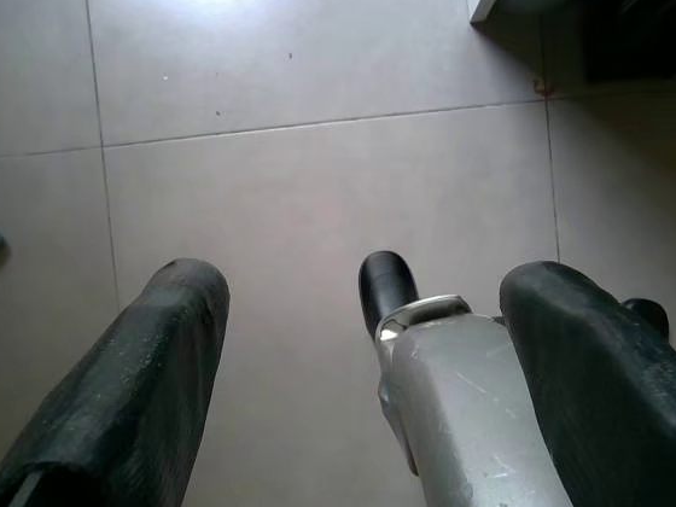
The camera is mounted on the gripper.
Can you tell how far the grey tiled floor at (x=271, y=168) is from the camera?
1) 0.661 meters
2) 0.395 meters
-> 1)
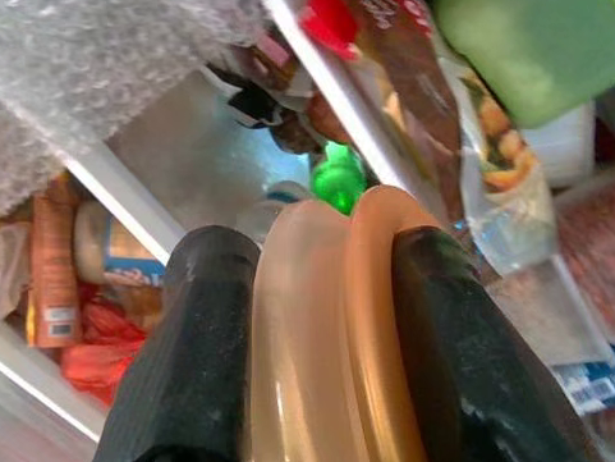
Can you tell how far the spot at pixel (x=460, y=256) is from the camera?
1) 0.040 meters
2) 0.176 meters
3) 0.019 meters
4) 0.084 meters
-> 4)
